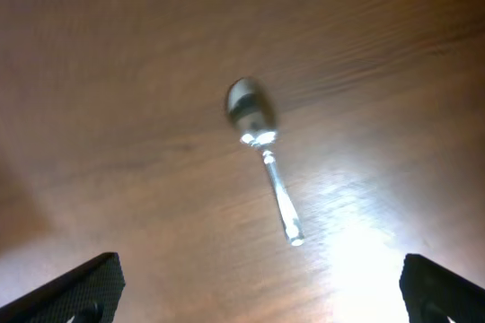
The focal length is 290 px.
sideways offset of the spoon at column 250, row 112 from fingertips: 1.0 cm left.
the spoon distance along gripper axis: 20.4 cm.
